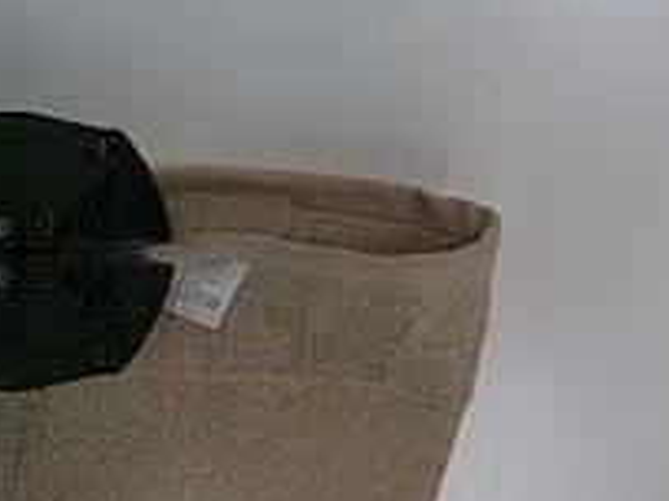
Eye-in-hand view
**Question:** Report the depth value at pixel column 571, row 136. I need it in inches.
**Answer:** 10.2 inches.

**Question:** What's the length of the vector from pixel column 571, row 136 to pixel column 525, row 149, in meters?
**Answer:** 0.021 meters.

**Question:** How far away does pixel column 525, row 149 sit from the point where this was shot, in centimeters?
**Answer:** 25.5 centimeters.

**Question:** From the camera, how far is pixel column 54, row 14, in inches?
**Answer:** 7.6 inches.

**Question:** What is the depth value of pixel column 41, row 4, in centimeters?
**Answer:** 19.0 centimeters.

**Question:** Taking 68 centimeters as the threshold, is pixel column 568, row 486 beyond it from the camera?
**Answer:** No.

